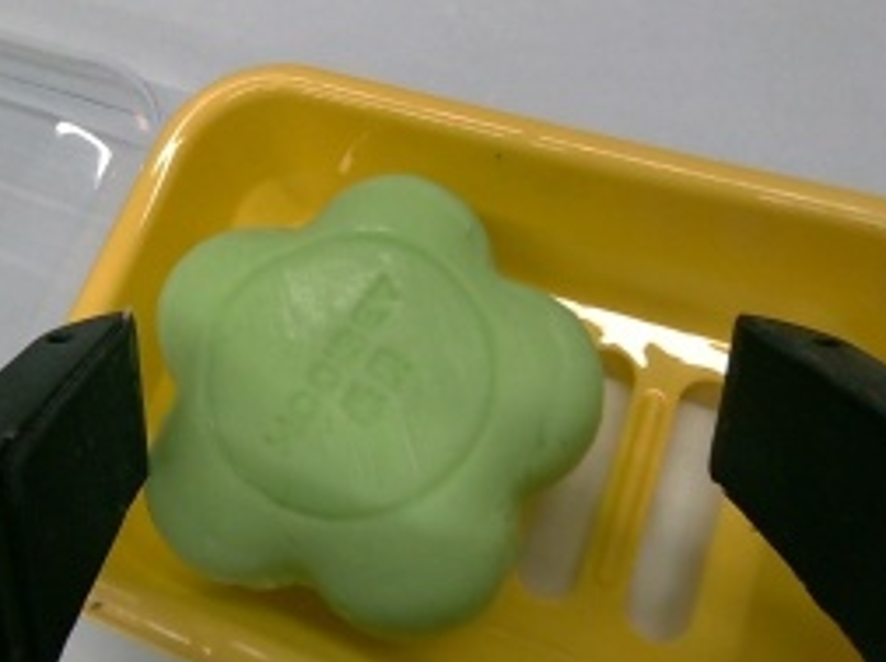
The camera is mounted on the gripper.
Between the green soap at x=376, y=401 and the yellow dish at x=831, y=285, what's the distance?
approx. 73 millimeters
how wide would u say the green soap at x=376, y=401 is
approx. 59 millimeters
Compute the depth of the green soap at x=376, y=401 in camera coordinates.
approx. 98 millimeters
